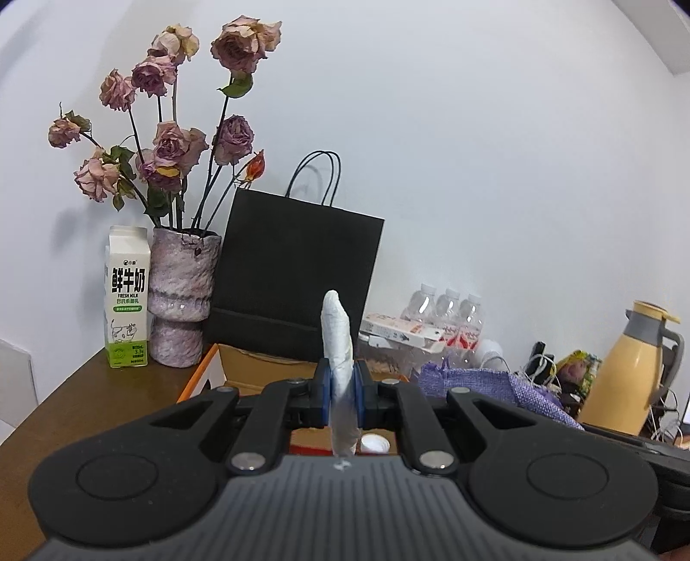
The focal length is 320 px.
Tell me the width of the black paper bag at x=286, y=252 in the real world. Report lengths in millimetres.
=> 251 millimetres.
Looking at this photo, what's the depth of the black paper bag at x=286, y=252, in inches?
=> 20.2 inches.
